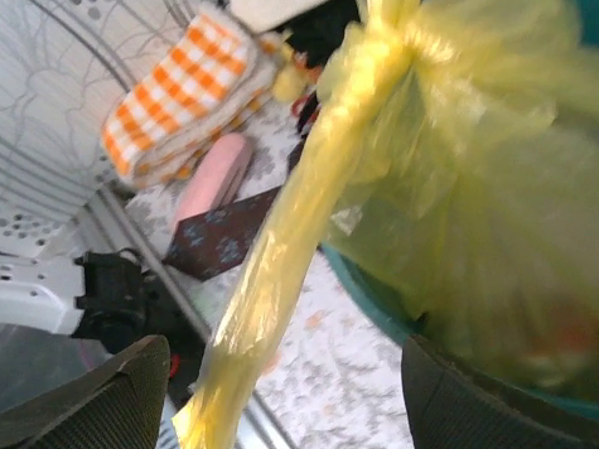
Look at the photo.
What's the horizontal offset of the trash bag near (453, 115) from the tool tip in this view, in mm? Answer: right by 55 millimeters
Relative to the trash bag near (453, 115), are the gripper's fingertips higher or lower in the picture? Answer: lower
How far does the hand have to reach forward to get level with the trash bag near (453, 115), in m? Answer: about 0.061 meters
